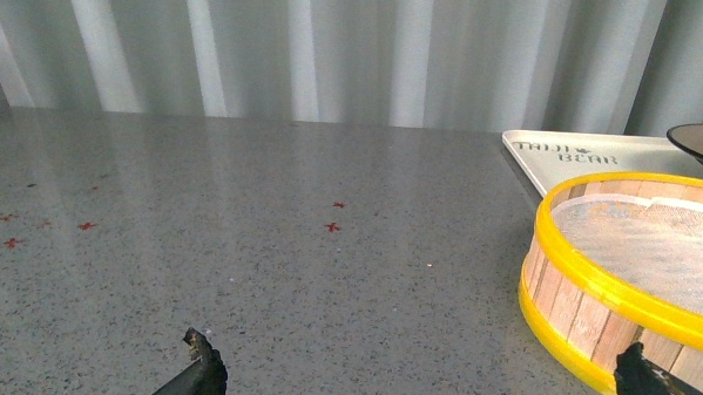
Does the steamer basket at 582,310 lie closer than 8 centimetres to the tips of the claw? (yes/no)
no

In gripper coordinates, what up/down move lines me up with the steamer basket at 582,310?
7.5 centimetres down

